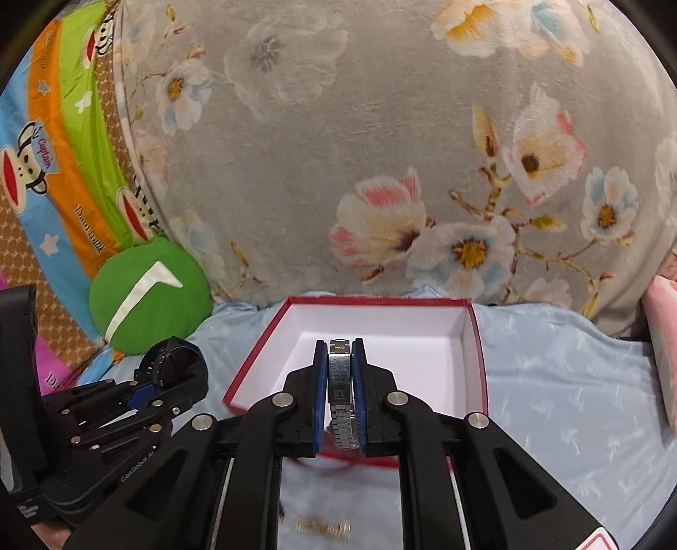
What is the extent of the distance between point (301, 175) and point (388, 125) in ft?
0.55

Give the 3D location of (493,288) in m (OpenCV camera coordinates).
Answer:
(0.314, 0.008, 0.475)

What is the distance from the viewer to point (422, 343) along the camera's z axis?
445mm

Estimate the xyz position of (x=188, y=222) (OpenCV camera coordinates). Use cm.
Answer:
(-36.6, -14.8, 54.4)

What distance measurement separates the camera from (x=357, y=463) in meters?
0.29

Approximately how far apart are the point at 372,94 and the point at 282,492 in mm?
554

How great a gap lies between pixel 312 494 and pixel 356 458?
76 mm

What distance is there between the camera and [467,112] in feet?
0.94

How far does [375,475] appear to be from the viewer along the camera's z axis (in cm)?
26.6

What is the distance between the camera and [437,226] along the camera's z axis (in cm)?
42.2

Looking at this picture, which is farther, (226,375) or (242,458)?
(226,375)

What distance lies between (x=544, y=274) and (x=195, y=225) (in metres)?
0.77

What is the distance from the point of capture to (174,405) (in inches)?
5.03

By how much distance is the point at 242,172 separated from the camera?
1.417 feet

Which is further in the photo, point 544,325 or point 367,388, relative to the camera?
point 544,325

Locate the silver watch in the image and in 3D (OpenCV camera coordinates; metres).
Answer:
(341, 380), at (0.000, 0.042, 0.108)

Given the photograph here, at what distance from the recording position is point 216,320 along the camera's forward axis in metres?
0.60
